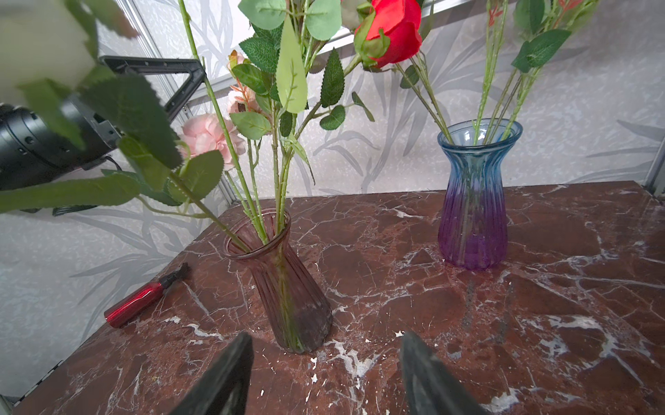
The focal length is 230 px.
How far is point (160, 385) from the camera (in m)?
0.412
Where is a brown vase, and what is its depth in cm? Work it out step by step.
Position in the image: (287, 287)
Edges: (255, 233), (308, 351)
Apparent size = √((308 - 255)² + (351 - 233)²) = 129 px
Physical size ≈ 19.4 cm
Depth = focal length × physical size / apparent size = 230 × 19.4 / 129 = 34.6 cm
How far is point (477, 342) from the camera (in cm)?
32.6
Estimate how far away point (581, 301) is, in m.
0.329
